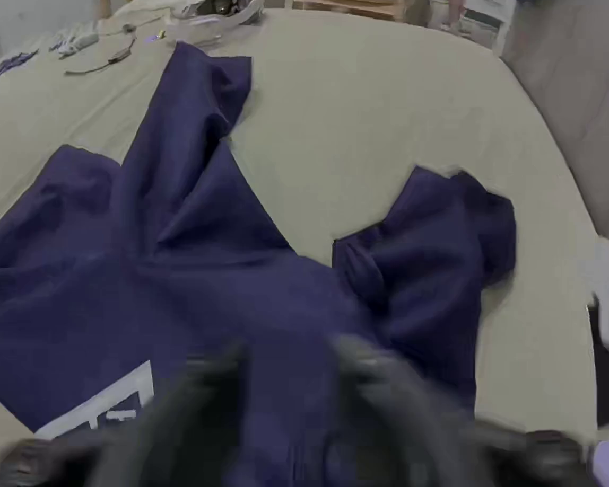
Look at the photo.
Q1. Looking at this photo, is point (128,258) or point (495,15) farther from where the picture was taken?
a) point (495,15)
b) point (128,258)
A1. a

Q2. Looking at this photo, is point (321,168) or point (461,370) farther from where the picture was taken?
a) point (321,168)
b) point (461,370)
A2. a

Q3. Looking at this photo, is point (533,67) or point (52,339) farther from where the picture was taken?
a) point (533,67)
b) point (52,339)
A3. a

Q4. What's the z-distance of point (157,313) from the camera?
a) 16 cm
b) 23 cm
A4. b

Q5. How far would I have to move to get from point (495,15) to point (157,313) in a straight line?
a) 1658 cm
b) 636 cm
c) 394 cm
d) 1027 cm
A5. c

